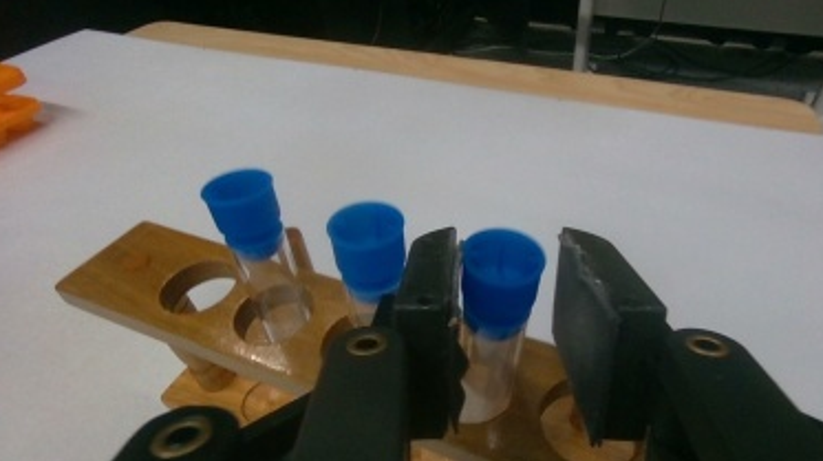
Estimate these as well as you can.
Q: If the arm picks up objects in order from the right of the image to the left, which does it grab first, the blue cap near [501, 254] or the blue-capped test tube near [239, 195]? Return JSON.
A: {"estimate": "the blue cap"}
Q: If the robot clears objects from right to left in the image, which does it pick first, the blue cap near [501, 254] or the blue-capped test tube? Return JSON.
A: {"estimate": "the blue cap"}
